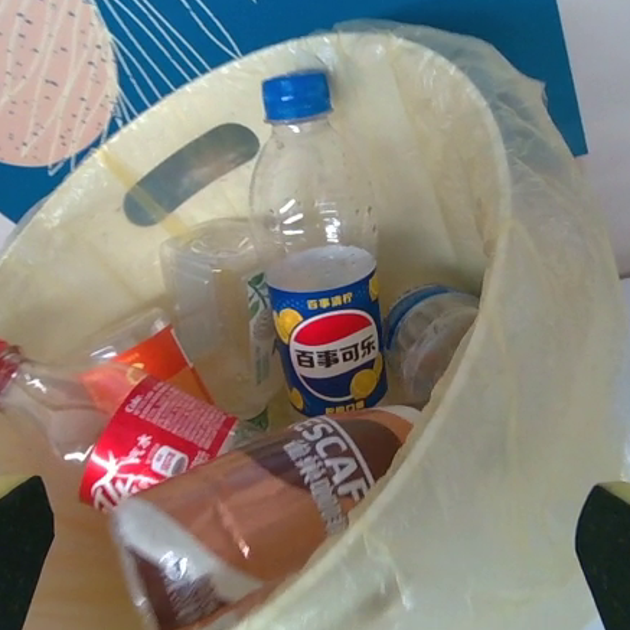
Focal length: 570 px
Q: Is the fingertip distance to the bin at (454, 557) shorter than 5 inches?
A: yes
